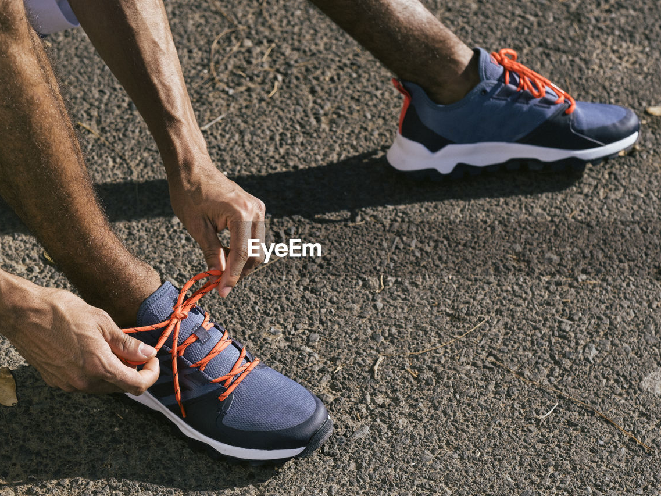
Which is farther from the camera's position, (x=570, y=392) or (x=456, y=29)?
(x=456, y=29)

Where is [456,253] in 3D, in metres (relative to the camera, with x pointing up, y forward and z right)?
(-0.02, 2.27, 0.43)

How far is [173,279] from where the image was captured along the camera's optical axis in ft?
7.16

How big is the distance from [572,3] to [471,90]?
115 cm

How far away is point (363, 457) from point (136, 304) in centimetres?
72

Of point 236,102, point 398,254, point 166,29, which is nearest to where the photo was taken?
point 166,29

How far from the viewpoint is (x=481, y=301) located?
2.14 meters

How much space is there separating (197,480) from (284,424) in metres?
0.27

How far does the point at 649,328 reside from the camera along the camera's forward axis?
2.07 m

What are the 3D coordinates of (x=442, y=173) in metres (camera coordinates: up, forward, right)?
(0.27, 2.43, 0.41)

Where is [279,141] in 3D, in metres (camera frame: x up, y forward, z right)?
(0.41, 2.59, -0.20)

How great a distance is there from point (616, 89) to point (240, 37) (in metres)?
1.62

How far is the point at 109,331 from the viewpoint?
1.48 metres

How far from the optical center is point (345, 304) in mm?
2134

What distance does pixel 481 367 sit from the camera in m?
1.98

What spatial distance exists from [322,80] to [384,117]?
0.32m

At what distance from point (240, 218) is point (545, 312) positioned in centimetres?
107

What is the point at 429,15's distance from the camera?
90.8 inches

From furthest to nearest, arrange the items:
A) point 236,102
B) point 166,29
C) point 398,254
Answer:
point 236,102
point 398,254
point 166,29

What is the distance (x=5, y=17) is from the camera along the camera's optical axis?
134 cm

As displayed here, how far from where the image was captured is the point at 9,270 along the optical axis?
217 centimetres

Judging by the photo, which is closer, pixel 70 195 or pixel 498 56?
pixel 70 195
